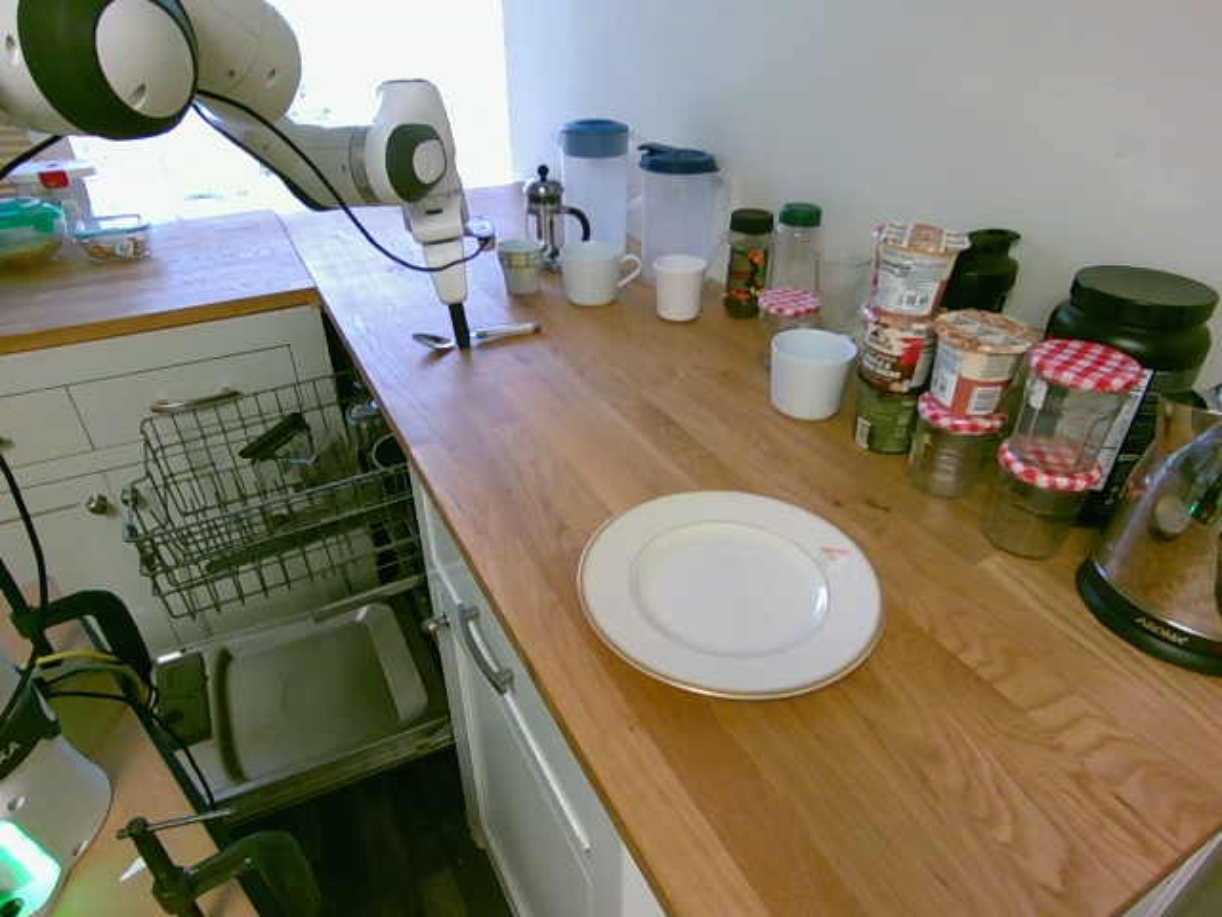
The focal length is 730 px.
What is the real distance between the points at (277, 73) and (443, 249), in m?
0.310
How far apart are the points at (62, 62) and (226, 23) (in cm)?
16.8
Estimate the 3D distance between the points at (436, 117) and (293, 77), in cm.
26.8
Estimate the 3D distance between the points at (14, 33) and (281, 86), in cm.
22.3
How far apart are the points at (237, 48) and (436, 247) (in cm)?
35.0
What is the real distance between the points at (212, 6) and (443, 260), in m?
0.389
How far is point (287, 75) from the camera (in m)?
0.633
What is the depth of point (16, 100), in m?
0.465
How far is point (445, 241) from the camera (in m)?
0.922
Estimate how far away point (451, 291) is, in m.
0.937
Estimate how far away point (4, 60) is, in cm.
44.4
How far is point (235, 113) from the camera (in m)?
0.640
